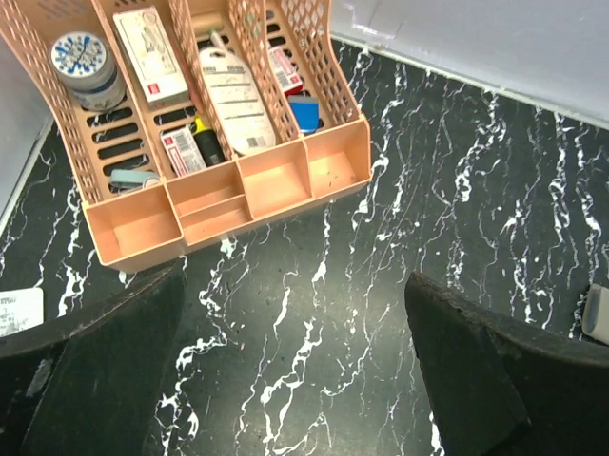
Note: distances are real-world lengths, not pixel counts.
the spot at x=481, y=100 to the spot at x=249, y=418 straight line: 571 mm
the spot at x=529, y=148 camera depth: 579 mm
the spot at x=481, y=100 distance from lens: 586 mm
